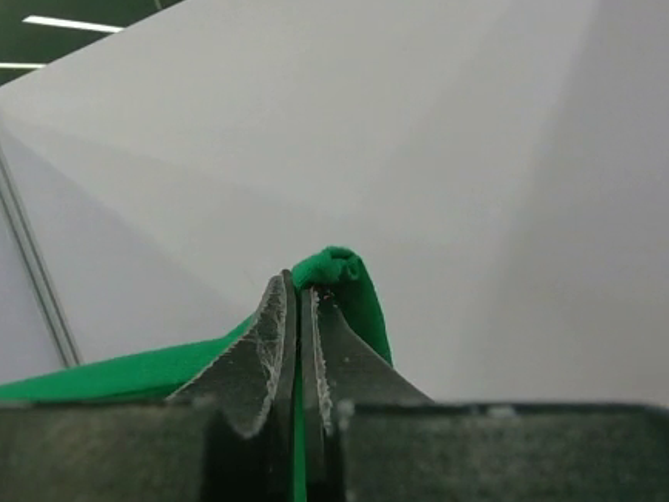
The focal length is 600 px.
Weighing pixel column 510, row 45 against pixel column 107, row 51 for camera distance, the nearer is pixel column 510, row 45.
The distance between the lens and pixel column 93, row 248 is 112.0 cm.
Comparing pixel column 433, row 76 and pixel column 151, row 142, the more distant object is pixel column 151, row 142.
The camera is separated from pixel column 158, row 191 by 104.8 cm.
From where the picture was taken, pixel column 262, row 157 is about 97.6 cm away.
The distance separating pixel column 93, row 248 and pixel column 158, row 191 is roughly 19.0 cm.
